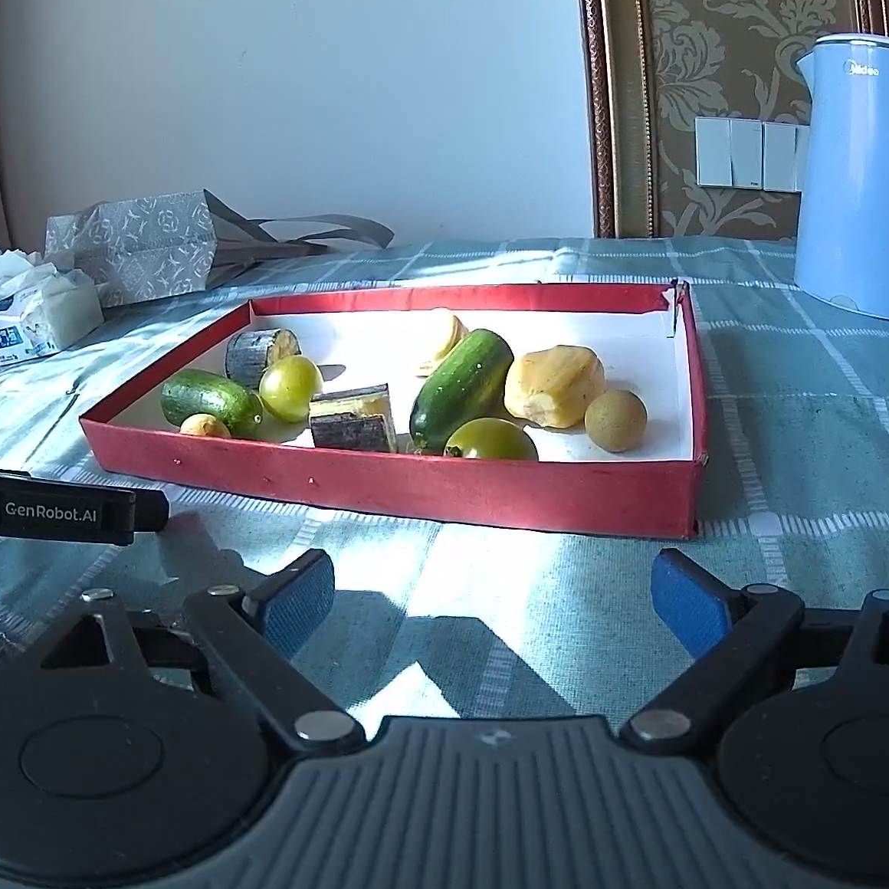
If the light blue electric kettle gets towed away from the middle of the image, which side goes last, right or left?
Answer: left
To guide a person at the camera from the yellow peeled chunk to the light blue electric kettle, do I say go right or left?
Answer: right
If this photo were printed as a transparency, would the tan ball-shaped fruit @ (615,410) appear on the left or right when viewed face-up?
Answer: right
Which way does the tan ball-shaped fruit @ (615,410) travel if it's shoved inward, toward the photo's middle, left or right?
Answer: left
